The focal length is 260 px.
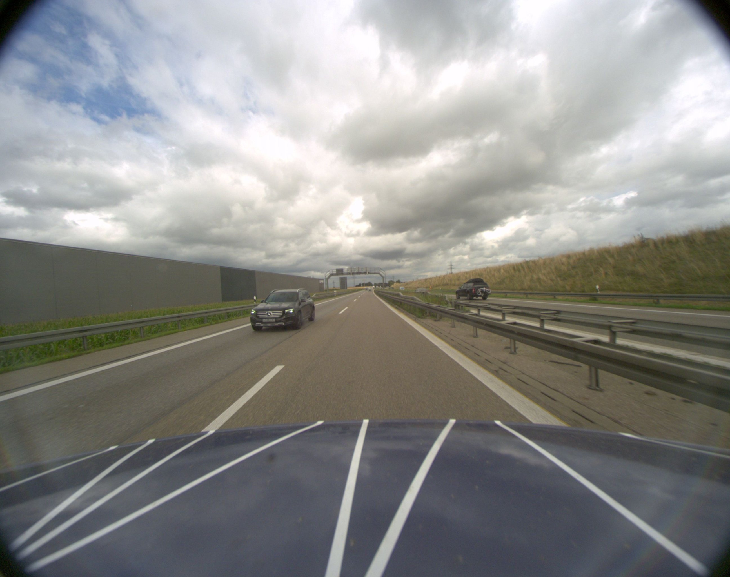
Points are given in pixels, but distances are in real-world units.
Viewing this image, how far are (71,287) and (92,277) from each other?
13.9 ft

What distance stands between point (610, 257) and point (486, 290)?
18330mm

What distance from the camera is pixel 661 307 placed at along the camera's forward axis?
1404cm

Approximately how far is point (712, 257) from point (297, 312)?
30614 mm

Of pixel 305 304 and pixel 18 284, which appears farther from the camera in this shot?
pixel 18 284

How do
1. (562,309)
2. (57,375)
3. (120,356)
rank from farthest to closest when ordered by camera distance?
(562,309) → (120,356) → (57,375)

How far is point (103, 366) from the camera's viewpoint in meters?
6.35

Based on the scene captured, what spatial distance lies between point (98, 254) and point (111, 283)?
675 centimetres

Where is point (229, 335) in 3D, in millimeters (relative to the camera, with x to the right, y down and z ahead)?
(-5400, 1742, 10134)

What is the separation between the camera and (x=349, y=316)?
15.6 meters

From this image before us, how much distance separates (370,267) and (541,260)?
34.5 metres

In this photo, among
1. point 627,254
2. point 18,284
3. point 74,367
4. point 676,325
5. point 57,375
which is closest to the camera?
point 57,375

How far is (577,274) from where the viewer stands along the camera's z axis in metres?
30.4

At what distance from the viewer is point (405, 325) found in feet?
36.6

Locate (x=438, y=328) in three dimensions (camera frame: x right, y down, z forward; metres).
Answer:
(2.88, 1.48, 10.23)

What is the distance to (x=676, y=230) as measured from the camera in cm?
2498

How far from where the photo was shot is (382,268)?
62.3 meters

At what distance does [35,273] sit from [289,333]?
65188 millimetres

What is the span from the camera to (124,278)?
60.7m

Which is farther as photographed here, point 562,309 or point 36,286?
point 36,286

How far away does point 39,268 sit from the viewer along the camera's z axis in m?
45.6

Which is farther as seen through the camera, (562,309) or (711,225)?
(711,225)

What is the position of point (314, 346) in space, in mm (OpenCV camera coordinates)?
(-1555, 1656, 7688)
